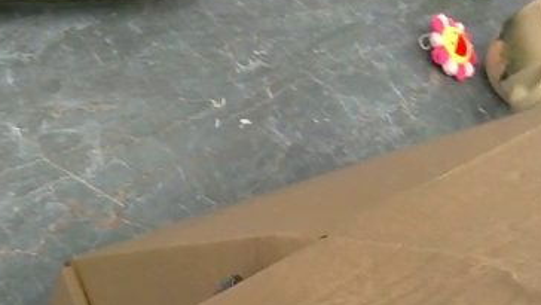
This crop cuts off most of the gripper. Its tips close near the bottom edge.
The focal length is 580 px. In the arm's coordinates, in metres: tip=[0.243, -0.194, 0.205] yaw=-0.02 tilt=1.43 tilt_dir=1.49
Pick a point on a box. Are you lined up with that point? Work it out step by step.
Box: at (418, 265)
Where the gripper would land if it went straight down: (263, 292)
Gap right in the picture: about 0.006 m
Gap up in the picture: about -0.016 m (measured in the arm's xy plane; from this camera angle, the point appears above the landing spot)
Picture right, in the arm's axes = (cos(yaw), sin(yaw)) = (cos(-0.02), sin(-0.02)) = (1.000, -0.020)
Picture up, in the arm's axes = (-sin(yaw), cos(yaw)) = (0.020, 1.000)
Move = gap right * picture right + gap up * picture up = 0.006 * (1.000, -0.020) + (-0.016) * (0.020, 1.000) = (0.006, -0.016) m
Target = tip + move = (0.243, -0.194) + (0.006, -0.016) = (0.249, -0.210) m
Distance to move = sqrt(0.006^2 + (-0.016)^2) = 0.017 m
Lined up (within 0.02 m)? 0.017 < 0.02, so yes
